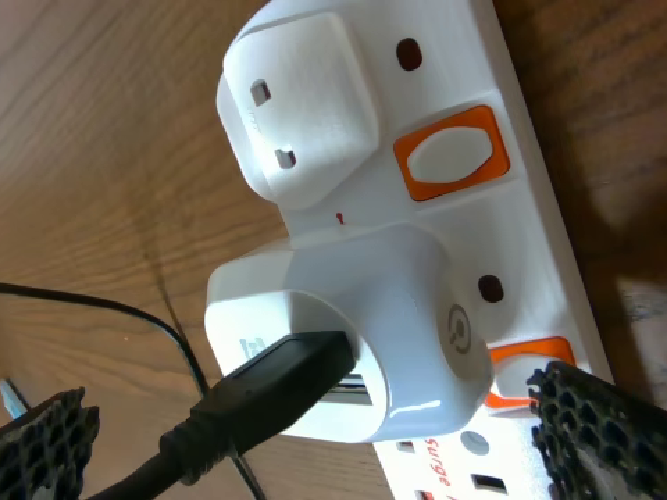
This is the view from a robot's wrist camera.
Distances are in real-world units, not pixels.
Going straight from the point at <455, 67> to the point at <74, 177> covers 23.4 centimetres.
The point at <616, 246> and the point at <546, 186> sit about 2.2 centimetres from each other.
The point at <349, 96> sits 10.1 centimetres from the camera.
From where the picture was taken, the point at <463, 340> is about 8.9 centimetres away.
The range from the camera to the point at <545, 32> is 10.2 centimetres.
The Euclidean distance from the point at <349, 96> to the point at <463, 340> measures 5.7 centimetres.
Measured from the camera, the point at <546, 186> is 10.6 centimetres away.
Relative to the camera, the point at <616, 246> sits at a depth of 10.9 centimetres.
